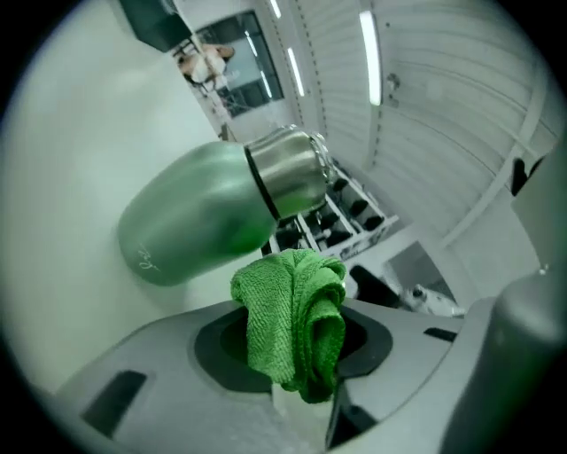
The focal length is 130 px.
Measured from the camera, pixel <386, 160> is 1.97 m away.
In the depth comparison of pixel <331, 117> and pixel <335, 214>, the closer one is pixel <335, 214>.
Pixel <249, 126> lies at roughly 4.00 m from the camera.
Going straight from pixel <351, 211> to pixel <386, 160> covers 1.54 m.
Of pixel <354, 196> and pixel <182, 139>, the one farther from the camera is pixel <354, 196>.
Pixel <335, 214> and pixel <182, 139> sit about 1.45 m from each other.
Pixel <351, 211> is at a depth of 1.49 m.
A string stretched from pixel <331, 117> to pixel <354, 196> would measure 2.67 m.
